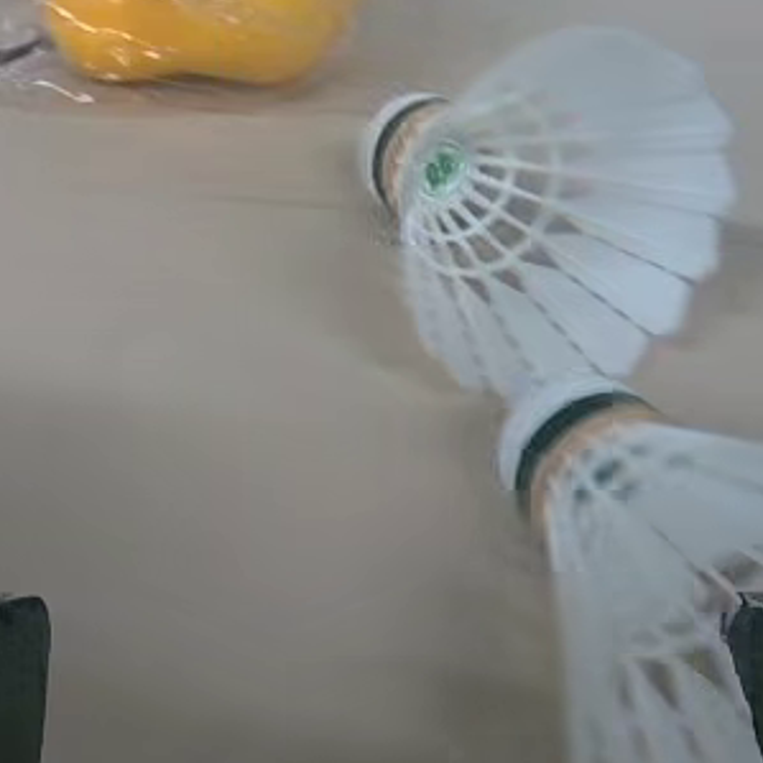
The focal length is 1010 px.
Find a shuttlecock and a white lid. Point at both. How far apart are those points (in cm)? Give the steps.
Shuttlecock: at (555, 197), depth ≈ 19.7 cm
White lid: at (544, 401), depth ≈ 15.8 cm
Gap in the image plane ≈ 4.7 cm
Depth gap = 19.7 - 15.8 = 3.9 cm
Total distance = √(gap in the image plane² + depth gap²) = √(4.7² + 3.9²) = 6.1 cm
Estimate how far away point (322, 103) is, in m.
0.247
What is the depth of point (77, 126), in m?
0.249
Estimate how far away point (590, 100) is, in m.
0.196
